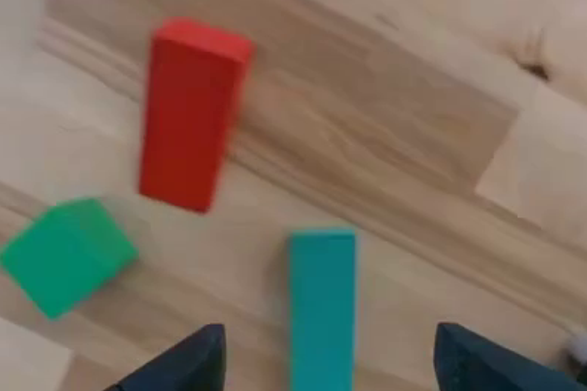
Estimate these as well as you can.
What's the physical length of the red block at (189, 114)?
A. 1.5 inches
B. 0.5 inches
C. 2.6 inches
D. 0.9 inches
C
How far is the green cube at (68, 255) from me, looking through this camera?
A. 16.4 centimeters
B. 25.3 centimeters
A
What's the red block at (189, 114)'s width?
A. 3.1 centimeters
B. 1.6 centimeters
A
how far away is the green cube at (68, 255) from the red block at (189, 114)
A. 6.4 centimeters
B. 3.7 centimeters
A
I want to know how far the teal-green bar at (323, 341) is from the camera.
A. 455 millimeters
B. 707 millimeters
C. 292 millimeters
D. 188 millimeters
D
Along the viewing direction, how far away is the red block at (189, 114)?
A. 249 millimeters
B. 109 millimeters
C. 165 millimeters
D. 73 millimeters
C
